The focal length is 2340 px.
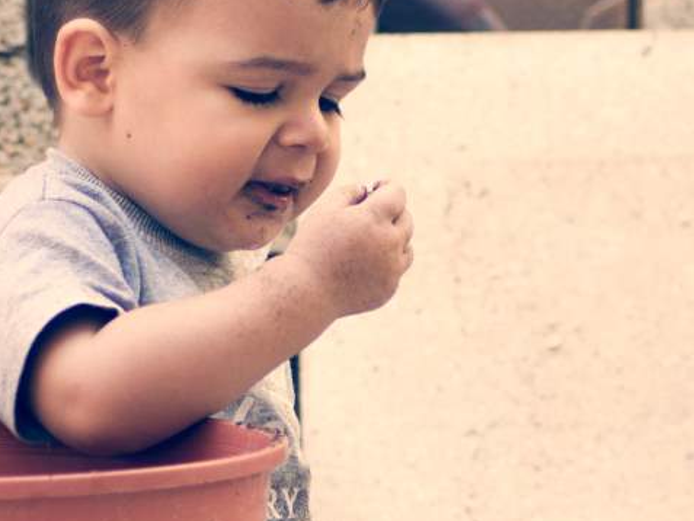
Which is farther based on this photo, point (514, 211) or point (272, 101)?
point (514, 211)

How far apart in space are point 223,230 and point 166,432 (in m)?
0.27

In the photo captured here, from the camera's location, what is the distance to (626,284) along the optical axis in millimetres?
3419

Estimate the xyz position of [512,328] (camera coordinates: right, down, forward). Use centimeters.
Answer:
(24, 10, 340)

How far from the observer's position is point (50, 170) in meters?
2.11

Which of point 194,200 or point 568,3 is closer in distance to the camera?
point 194,200

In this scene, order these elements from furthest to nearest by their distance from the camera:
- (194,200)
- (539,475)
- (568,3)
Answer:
(568,3), (539,475), (194,200)

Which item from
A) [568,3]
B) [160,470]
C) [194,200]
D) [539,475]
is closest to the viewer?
[160,470]

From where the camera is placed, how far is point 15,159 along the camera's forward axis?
3555 millimetres

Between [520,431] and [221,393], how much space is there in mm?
1539

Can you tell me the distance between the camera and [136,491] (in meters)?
1.76

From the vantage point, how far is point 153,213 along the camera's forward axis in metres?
2.12

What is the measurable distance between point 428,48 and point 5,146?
2.14ft

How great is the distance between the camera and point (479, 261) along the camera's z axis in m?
3.42

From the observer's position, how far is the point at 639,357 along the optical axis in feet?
11.1

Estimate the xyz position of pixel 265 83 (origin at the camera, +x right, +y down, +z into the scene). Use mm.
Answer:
(-70, -152, 2032)

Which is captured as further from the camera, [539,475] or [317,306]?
[539,475]

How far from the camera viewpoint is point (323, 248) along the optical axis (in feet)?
6.10

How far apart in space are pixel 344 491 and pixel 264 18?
1.41 m

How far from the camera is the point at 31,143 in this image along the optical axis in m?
3.55

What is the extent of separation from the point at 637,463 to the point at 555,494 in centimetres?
13

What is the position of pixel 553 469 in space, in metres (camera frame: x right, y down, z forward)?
(0.30, 0.30, 3.35)
